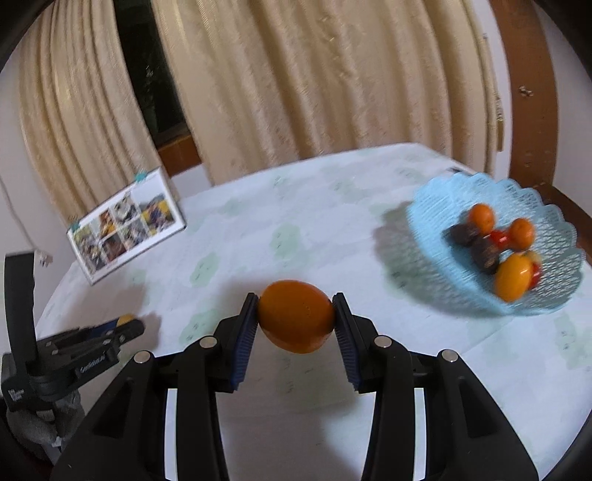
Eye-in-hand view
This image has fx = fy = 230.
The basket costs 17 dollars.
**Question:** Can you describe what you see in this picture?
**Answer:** Black gripper fingers are around an orange over a pale table, with a light blue basket of fruit on the right, a photo display and another black gripper on the left, and beige curtains behind.

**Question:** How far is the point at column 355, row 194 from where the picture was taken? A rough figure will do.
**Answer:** It's about 0.37 m away.

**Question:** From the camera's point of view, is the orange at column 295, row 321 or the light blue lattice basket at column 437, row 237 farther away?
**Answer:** The light blue lattice basket sits farther back.

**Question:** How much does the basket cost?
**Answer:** 17 dollars

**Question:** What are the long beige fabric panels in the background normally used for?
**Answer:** Covering windows

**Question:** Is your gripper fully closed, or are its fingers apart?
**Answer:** Fingers apart, partly open

